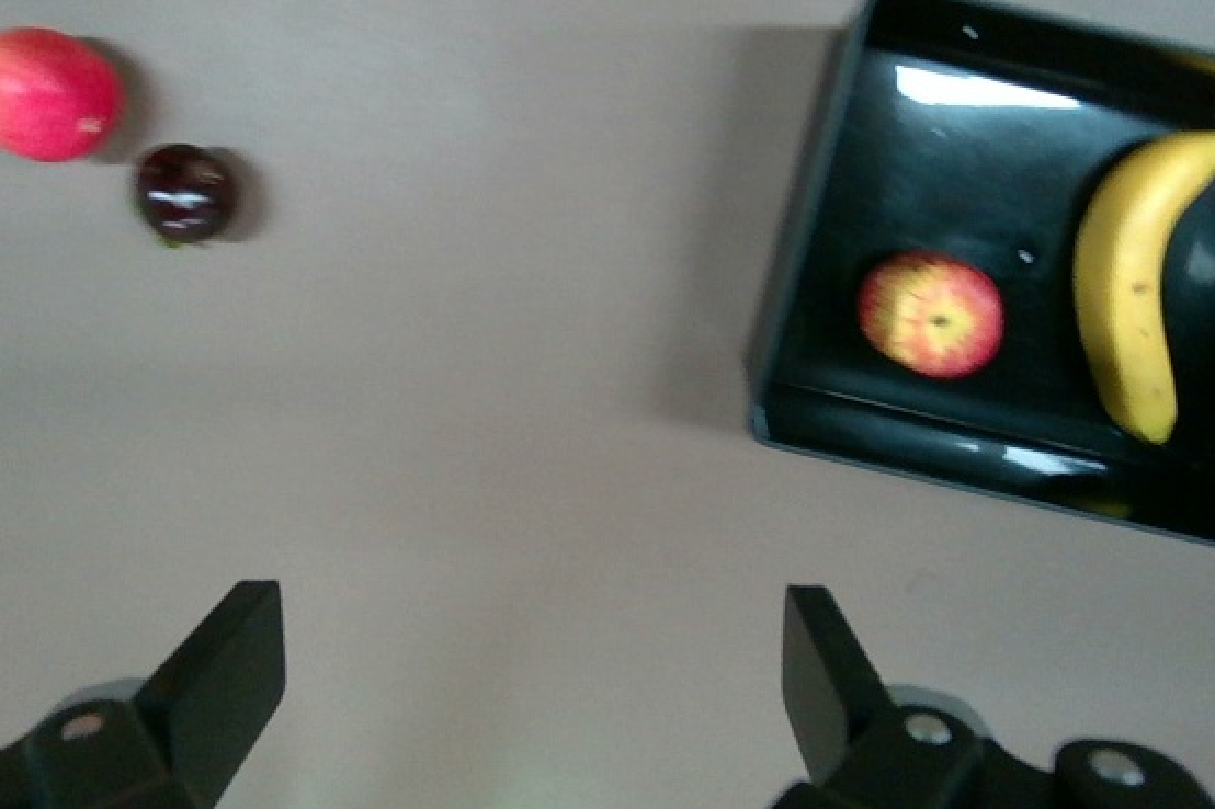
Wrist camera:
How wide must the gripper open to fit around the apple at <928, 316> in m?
0.077 metres
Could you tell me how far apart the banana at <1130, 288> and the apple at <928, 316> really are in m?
0.124 metres
